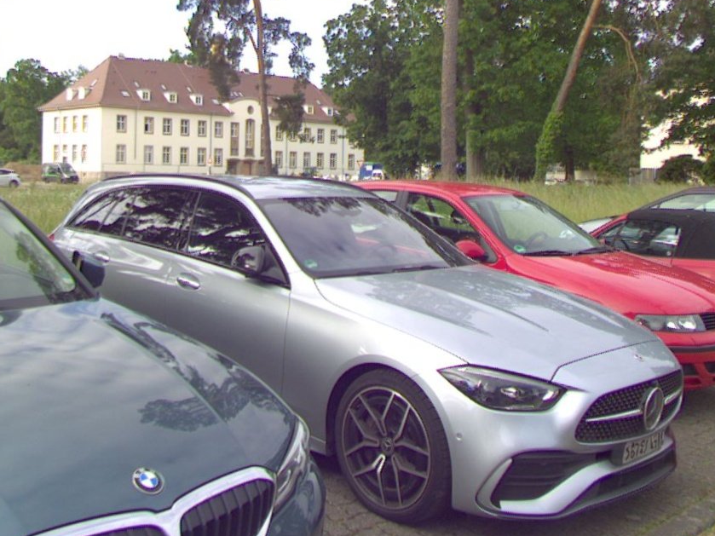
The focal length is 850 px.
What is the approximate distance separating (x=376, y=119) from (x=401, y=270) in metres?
73.6

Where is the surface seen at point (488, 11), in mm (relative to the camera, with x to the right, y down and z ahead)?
(7704, -14609, 49933)

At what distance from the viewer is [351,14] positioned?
74581 mm

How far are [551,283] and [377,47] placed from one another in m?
73.8

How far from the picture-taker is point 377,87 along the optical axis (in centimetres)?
7513

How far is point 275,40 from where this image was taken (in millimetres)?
59464

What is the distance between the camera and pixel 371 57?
75.8 meters

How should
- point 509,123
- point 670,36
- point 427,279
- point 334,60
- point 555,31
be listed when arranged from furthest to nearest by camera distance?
point 334,60 > point 555,31 > point 509,123 > point 670,36 > point 427,279

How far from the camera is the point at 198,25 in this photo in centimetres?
5694

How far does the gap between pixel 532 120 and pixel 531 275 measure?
45.1 meters

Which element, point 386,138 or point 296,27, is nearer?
point 296,27

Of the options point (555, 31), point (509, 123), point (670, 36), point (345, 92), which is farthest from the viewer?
point (345, 92)

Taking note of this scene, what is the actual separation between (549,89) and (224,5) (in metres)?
22.9

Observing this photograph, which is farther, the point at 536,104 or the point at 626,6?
the point at 536,104

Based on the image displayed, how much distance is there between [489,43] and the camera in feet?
156

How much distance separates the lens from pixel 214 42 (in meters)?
56.7

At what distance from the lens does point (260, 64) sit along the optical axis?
56.9 meters

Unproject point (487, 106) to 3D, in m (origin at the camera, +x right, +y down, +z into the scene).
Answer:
(7.36, -8.88, 48.76)

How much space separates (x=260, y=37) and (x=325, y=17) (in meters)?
21.2

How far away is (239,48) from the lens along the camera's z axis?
5915 cm

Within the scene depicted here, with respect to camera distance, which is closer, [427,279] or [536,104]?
[427,279]

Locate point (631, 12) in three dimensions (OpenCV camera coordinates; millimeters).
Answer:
(14975, -13609, 47378)

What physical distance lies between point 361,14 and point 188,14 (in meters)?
25.6
